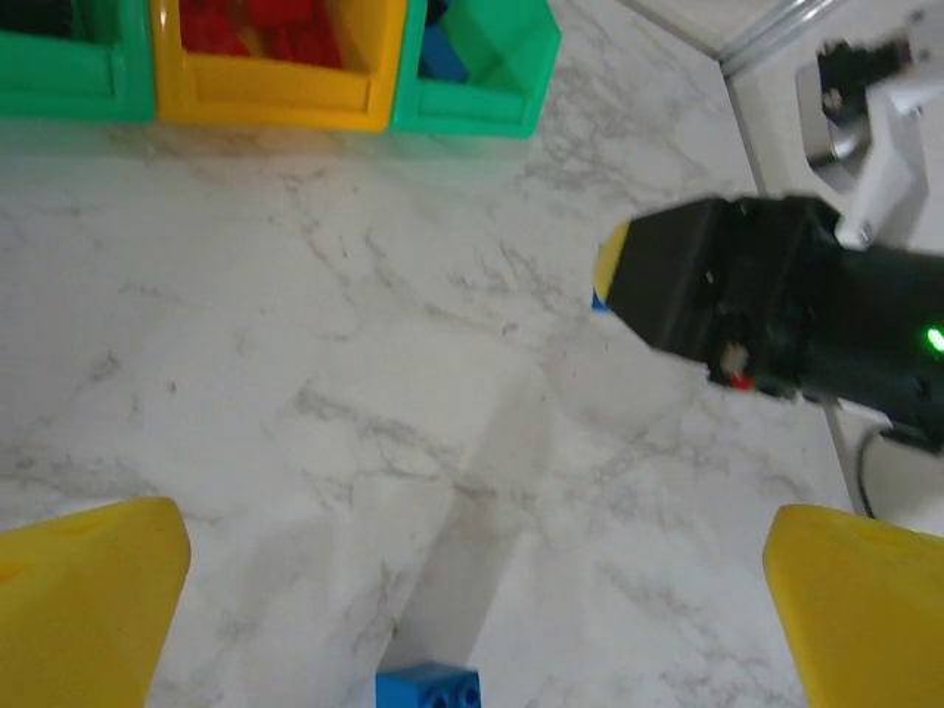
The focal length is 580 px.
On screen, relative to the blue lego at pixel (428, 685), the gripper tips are higher.
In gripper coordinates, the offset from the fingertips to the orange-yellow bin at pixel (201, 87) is 12 cm to the left, 5 cm up and 21 cm forward.
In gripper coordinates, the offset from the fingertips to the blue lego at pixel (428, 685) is 2 cm to the left, 16 cm down and 7 cm forward.
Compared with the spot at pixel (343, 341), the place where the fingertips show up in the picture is lower.
